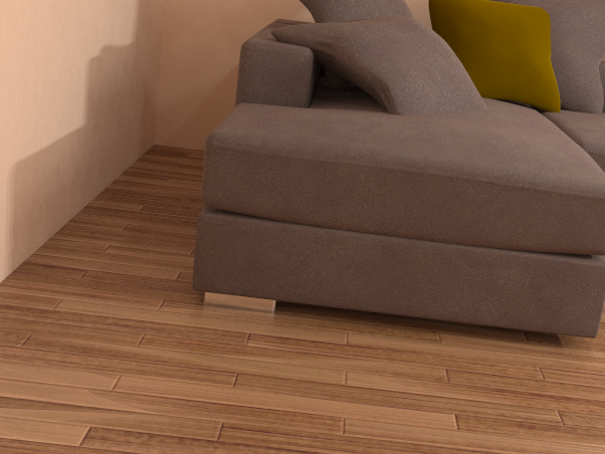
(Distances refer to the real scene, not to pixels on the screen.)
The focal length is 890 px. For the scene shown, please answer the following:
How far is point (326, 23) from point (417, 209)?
1.00 m

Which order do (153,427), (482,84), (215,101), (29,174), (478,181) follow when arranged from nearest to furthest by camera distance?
(153,427), (478,181), (29,174), (482,84), (215,101)

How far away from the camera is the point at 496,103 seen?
3647 millimetres

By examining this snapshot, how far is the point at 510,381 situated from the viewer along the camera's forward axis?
2.50 metres

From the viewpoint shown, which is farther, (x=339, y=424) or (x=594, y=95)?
(x=594, y=95)

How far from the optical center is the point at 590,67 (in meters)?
3.94

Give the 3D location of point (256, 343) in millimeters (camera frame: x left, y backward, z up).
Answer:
(129, -2576, -331)

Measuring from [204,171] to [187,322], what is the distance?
1.47 ft

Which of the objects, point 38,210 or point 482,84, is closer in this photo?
point 38,210

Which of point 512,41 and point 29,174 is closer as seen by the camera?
point 29,174

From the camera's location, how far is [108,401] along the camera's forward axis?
2.18 m

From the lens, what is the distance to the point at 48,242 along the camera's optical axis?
125 inches

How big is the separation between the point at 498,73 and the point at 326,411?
6.83ft

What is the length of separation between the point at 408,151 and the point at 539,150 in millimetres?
482

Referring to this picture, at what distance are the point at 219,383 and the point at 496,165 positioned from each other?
1031 mm

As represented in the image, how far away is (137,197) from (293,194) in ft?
4.46

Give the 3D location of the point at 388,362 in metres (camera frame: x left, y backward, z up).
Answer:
(-0.25, -2.54, -0.38)

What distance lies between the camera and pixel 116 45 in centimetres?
376

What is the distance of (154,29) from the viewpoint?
443 centimetres

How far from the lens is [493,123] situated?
3150 millimetres

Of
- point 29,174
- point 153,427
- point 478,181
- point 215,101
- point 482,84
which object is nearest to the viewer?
point 153,427

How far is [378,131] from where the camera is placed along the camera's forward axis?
279 cm

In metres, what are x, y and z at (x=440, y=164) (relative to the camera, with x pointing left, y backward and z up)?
(-0.41, -2.60, 0.19)
